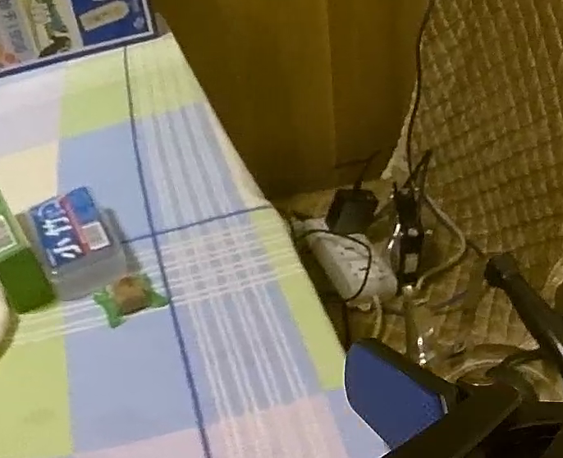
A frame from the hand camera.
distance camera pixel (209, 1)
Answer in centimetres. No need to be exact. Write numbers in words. eighty-three centimetres
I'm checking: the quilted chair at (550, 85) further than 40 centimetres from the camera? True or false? true
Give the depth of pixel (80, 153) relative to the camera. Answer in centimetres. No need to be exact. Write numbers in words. fifty-five centimetres
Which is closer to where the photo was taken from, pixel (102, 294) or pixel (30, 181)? pixel (102, 294)
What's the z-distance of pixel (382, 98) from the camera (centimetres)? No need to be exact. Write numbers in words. one hundred five centimetres
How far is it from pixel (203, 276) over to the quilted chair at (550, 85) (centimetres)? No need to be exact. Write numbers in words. forty-nine centimetres
